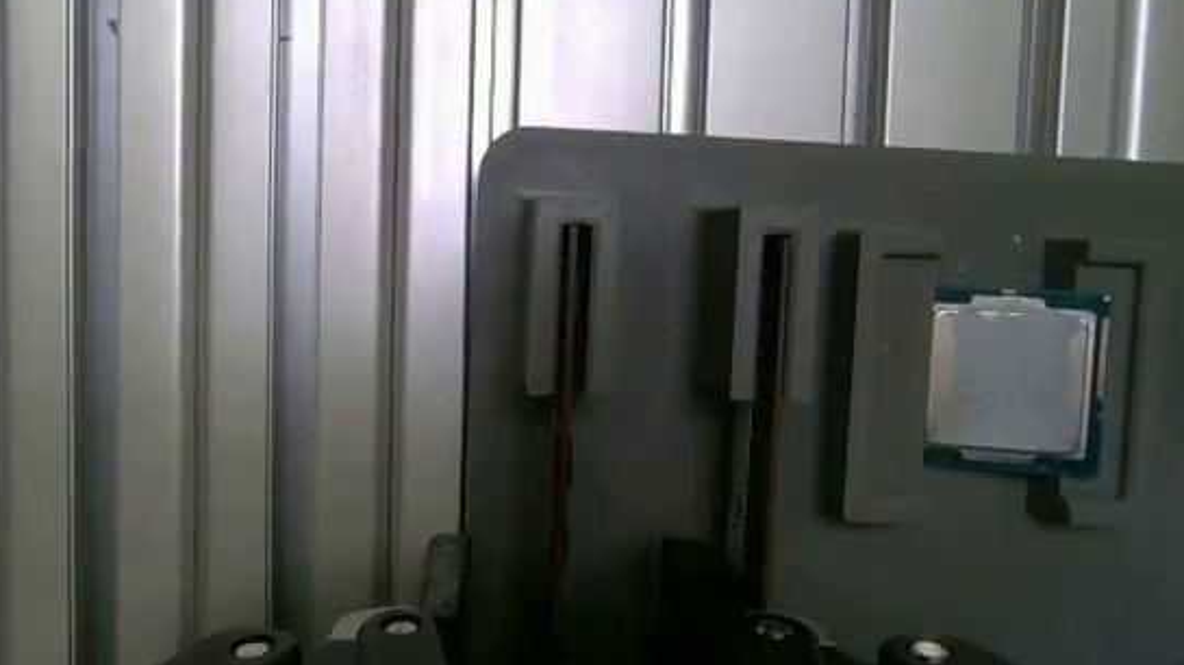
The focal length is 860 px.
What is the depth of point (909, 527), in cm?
17.7
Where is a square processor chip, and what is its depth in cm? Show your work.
Location: (1015, 357)
Edge pixels: (1011, 472), (1022, 294)
Size in the image = √((1022 − 1011)² + (472 − 294)²) = 178 px
True size ≈ 3.6 cm
Depth = focal length × true size ÷ size in the image = 860 × 3.6 ÷ 178 = 17.4 cm
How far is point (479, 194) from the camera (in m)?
0.17
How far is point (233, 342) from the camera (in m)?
0.17
